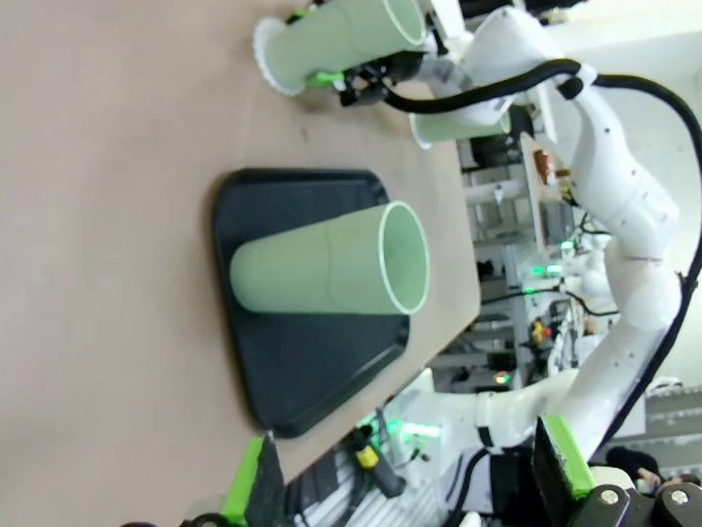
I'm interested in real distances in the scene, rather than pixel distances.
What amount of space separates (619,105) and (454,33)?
3.656 m

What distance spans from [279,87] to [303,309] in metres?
0.265

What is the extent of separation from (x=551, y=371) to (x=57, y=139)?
2310 millimetres

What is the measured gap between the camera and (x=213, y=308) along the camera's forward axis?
400 mm

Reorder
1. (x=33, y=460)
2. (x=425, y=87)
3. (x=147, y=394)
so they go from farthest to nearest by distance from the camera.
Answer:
(x=425, y=87)
(x=147, y=394)
(x=33, y=460)

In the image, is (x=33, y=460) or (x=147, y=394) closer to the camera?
(x=33, y=460)

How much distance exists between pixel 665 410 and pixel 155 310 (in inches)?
196.50

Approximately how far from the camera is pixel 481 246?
2290 mm

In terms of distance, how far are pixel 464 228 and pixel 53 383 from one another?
873mm

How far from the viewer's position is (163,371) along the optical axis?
34.7 centimetres

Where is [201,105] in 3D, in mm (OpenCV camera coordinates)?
(-137, -143, 406)

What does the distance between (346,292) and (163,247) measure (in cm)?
15.0

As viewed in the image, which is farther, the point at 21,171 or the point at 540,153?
the point at 540,153

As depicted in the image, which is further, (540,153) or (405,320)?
(540,153)

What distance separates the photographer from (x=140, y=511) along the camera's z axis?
30.1 centimetres

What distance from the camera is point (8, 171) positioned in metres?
0.251

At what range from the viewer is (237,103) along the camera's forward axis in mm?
449

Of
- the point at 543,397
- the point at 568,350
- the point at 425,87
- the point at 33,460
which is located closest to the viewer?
the point at 33,460

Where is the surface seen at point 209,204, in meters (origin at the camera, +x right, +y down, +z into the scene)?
(-0.125, -0.052, 0.409)

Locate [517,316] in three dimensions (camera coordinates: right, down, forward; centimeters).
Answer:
(74.8, 23.8, 205.9)

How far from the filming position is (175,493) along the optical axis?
0.332m

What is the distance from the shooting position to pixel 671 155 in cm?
378.0

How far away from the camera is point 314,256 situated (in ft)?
1.180
